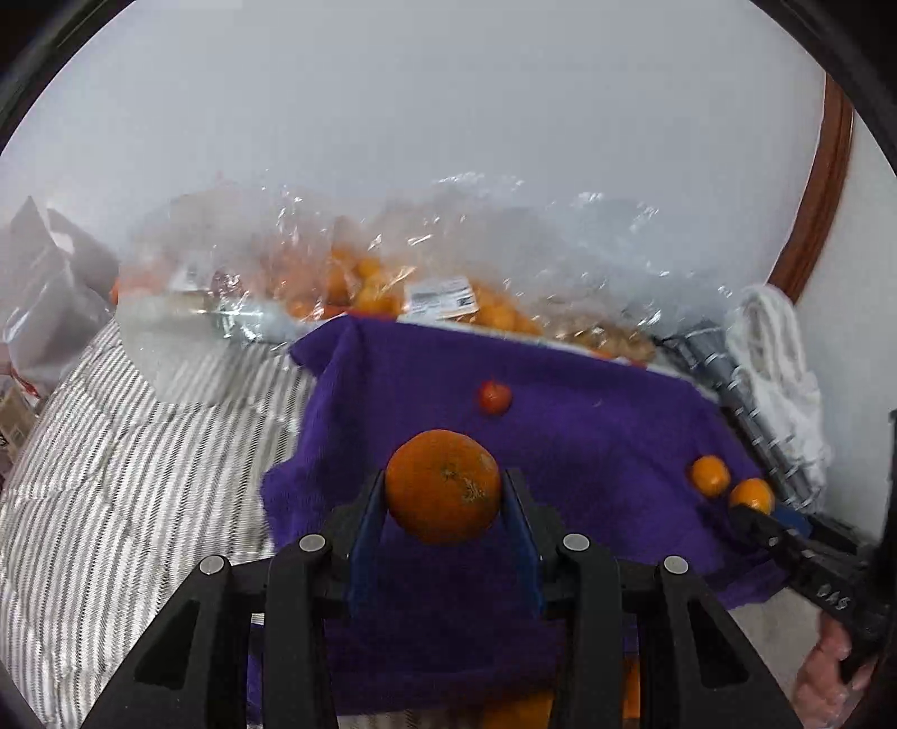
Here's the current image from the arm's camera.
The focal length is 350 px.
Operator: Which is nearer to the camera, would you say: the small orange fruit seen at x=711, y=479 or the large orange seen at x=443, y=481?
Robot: The large orange.
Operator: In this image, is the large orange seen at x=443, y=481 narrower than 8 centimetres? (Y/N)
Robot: Y.
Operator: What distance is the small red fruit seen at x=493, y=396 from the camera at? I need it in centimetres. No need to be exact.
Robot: Around 22 centimetres.
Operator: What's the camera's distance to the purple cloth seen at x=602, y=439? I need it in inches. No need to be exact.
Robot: Around 9 inches.
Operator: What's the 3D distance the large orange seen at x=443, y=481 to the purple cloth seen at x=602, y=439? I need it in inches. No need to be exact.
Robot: Around 7 inches.
